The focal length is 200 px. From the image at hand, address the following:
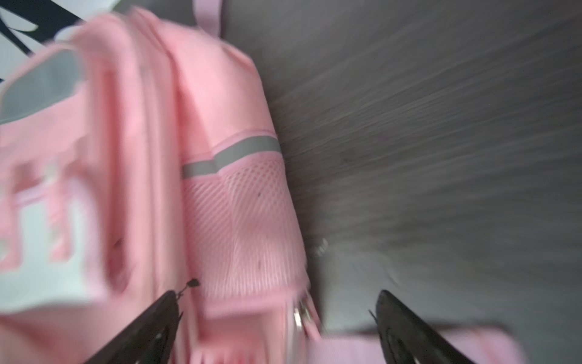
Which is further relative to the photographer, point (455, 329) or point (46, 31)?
point (46, 31)

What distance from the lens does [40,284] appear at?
130 mm

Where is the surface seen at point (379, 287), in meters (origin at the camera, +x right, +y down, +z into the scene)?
(0.062, 0.061, 0.128)

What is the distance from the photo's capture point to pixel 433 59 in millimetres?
116

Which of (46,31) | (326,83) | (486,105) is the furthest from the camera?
(46,31)

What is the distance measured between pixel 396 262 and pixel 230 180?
0.11 m

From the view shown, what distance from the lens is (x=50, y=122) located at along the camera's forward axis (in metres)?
0.14

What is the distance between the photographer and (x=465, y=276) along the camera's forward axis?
11.0cm

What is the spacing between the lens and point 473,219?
108mm

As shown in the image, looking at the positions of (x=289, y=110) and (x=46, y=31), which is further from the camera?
(x=46, y=31)

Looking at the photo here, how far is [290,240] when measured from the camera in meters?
0.12

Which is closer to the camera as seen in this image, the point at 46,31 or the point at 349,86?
the point at 349,86

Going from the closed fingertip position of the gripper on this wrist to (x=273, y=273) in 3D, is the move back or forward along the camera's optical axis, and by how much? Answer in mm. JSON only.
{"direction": "forward", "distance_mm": 22}

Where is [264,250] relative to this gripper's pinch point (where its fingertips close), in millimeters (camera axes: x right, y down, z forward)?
(-8, -14, 23)

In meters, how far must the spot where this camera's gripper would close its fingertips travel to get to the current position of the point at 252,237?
0.04

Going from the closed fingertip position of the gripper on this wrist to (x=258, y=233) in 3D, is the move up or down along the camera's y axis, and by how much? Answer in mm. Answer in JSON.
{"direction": "up", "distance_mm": 23}

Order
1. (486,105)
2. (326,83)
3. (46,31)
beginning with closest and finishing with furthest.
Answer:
1. (486,105)
2. (326,83)
3. (46,31)

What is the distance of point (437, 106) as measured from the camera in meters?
0.12

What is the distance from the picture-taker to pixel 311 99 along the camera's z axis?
147mm

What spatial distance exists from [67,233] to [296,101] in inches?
6.58

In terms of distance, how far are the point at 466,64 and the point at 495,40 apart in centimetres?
1.4

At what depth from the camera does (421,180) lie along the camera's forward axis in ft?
0.39

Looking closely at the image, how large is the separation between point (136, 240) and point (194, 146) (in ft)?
0.20

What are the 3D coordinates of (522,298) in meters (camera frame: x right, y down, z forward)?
(0.119, 0.053, 0.100)

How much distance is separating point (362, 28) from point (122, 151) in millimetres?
171

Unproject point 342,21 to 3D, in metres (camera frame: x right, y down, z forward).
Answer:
(0.042, -0.102, 0.138)

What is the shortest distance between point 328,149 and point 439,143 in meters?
0.06
